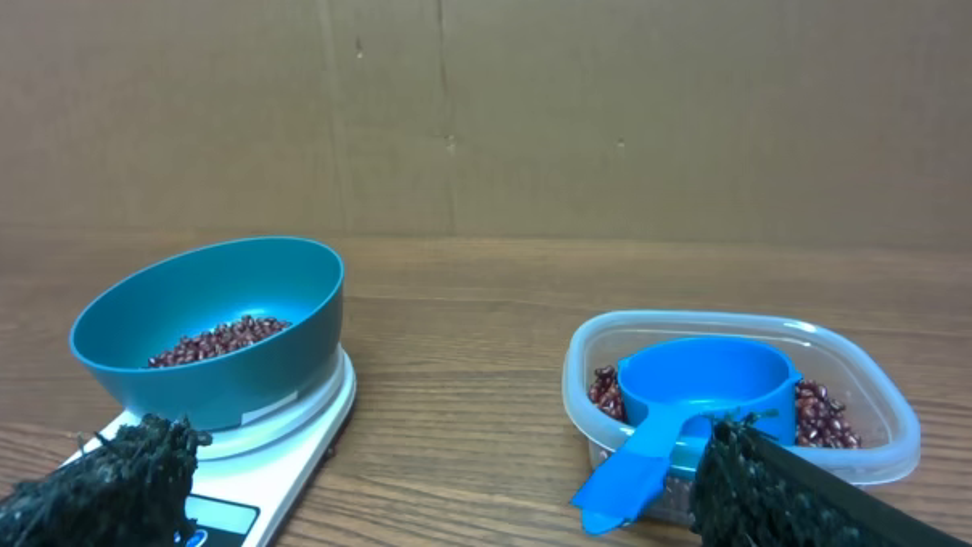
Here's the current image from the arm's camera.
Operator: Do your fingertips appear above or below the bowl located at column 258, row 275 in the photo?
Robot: In the photo, the fingertips are below the bowl located at column 258, row 275.
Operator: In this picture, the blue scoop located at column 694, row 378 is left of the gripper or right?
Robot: That's right.
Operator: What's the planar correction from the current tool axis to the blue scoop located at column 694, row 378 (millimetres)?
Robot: Move the gripper 144 millimetres right and 127 millimetres down.
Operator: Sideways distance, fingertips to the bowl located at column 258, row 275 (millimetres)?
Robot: Approximately 157 millimetres left.
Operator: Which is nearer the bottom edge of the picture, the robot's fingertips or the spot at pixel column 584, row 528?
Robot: The spot at pixel column 584, row 528 is closer to the bottom edge than the robot's fingertips.
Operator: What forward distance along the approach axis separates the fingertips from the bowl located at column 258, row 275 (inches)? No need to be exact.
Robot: About 12 inches, forward only.
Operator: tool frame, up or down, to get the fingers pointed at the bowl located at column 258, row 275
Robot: To aim directly at the bowl located at column 258, row 275, the end effector must shift, in its own frame, down.
